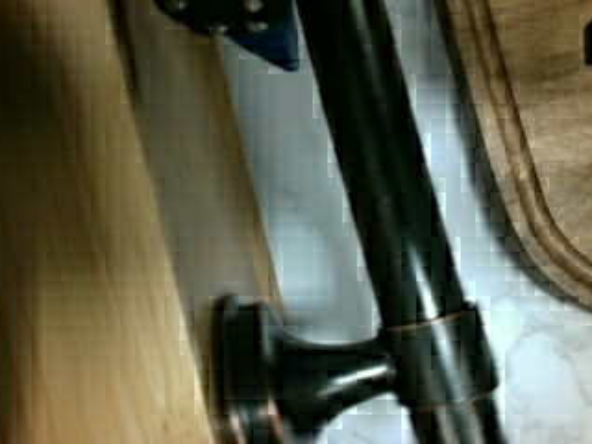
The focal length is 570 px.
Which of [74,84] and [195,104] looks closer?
[74,84]

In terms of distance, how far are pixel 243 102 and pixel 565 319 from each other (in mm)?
151

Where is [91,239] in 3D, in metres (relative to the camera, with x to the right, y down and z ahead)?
(-0.033, 0.003, 0.095)

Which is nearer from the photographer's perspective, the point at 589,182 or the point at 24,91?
the point at 24,91

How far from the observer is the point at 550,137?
203 millimetres

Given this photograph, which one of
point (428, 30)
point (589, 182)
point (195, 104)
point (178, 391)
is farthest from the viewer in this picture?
point (428, 30)

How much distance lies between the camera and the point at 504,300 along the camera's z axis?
8.54 inches

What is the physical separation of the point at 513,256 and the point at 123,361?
166mm

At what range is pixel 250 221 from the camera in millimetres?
196

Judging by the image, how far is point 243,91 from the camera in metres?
0.227

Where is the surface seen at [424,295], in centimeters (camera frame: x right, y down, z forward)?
(2.7, 1.6, 12.0)

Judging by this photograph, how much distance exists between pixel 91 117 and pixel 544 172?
163 millimetres

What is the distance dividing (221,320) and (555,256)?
136 millimetres

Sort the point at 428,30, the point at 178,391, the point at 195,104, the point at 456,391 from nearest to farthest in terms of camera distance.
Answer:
the point at 178,391
the point at 456,391
the point at 195,104
the point at 428,30

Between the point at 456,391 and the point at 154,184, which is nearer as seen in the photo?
the point at 154,184

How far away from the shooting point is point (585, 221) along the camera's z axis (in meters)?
0.201

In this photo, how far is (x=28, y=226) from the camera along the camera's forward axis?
0.315ft

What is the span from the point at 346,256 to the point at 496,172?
0.064 metres

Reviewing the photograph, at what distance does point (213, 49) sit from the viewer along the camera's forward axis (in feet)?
0.702

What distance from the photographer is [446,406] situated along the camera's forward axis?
0.119 metres

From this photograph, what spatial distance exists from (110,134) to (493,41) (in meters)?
0.161

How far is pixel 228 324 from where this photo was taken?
0.119m

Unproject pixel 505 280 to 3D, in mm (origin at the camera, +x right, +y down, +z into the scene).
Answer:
(81, 23, 217)
